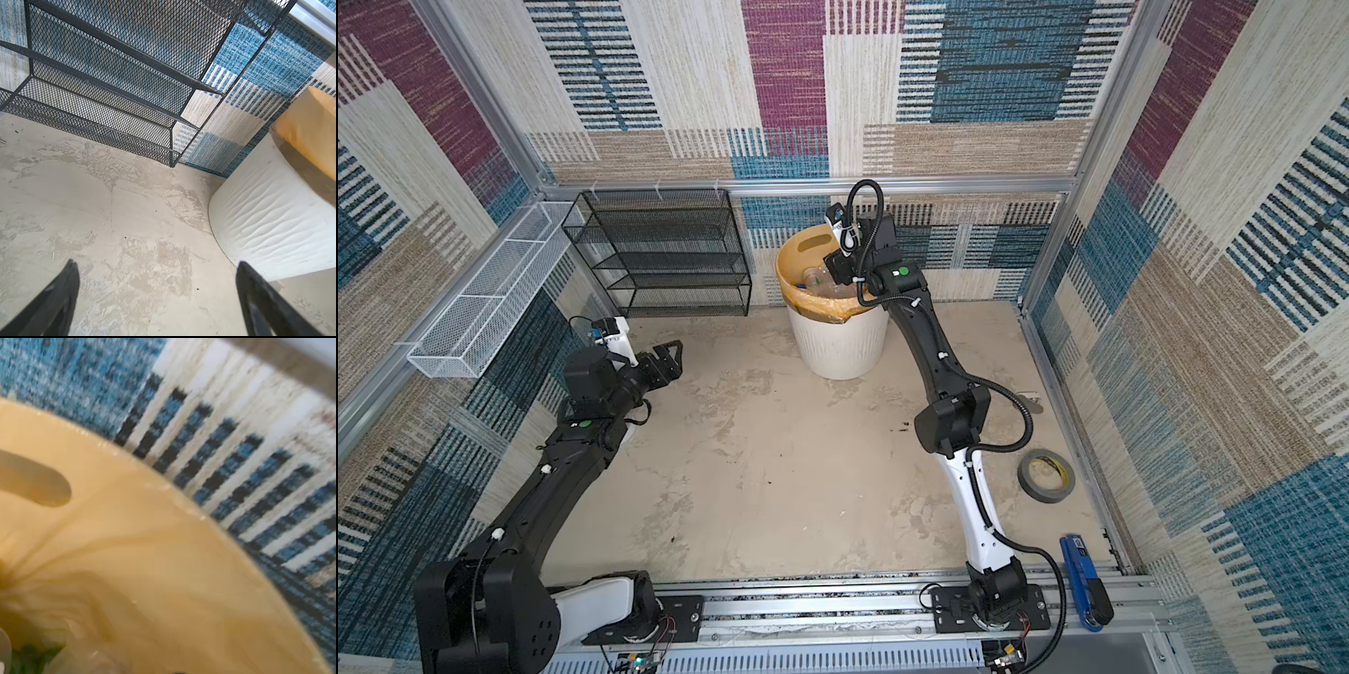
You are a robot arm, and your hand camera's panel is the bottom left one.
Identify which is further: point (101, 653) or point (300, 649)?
point (101, 653)

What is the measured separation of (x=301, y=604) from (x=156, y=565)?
13.8cm

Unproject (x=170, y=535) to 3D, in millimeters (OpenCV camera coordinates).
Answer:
(0, 12, 172)

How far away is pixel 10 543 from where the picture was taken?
0.640 feet

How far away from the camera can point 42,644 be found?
0.246 meters

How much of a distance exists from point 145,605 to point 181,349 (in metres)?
0.123

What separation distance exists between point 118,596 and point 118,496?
0.057m

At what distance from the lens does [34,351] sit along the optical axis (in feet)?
0.709

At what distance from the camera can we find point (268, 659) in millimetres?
164

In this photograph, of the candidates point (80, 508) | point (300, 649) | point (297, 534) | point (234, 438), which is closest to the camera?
point (300, 649)

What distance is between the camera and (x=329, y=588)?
272 mm

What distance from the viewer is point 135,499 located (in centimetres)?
17.0

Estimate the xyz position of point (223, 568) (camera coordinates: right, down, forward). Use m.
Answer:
(0.019, 0.023, 0.167)

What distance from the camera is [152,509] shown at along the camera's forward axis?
0.557 ft

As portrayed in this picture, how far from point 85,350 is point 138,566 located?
0.119 meters

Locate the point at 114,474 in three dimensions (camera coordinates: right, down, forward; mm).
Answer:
(-24, -13, 167)

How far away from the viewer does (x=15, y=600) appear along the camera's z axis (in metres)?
0.227

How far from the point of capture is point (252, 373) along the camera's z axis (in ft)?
0.663

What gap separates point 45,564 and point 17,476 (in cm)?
5.9

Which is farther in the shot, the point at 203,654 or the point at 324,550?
the point at 324,550

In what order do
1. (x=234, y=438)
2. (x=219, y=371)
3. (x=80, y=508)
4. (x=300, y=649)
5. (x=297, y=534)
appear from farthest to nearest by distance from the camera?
(x=297, y=534) → (x=234, y=438) → (x=219, y=371) → (x=80, y=508) → (x=300, y=649)

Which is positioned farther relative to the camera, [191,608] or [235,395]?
[235,395]

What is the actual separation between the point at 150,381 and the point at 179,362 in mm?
18
